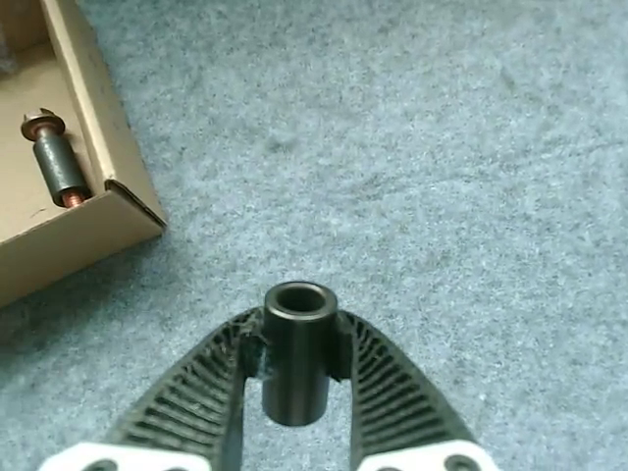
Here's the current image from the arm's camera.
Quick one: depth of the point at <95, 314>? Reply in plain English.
The camera sees the point at <95, 314> at a depth of 211 mm.

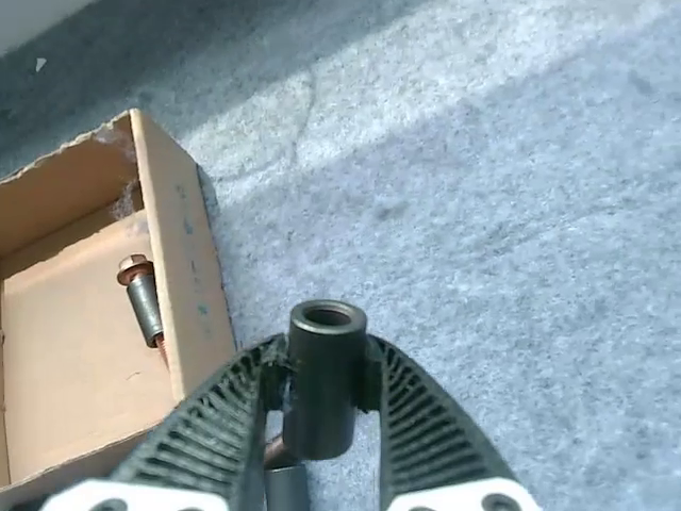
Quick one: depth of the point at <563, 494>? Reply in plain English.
The camera sees the point at <563, 494> at a depth of 180 mm.

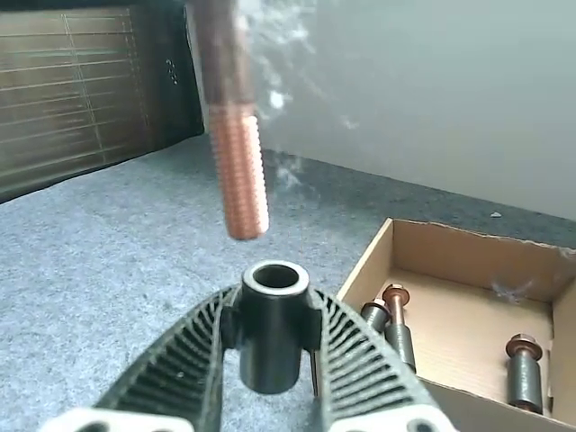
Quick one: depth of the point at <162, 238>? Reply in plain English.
The camera sees the point at <162, 238> at a depth of 441 mm.

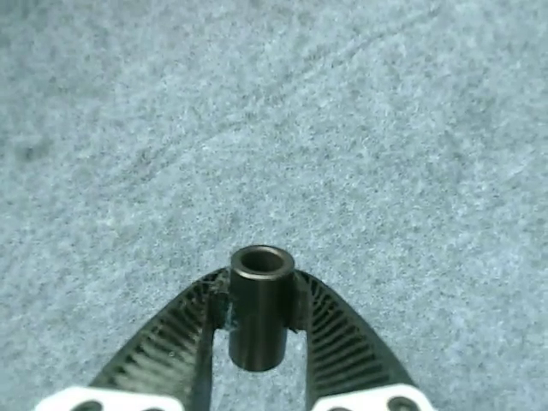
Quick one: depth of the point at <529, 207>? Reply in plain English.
The camera sees the point at <529, 207> at a depth of 171 mm.

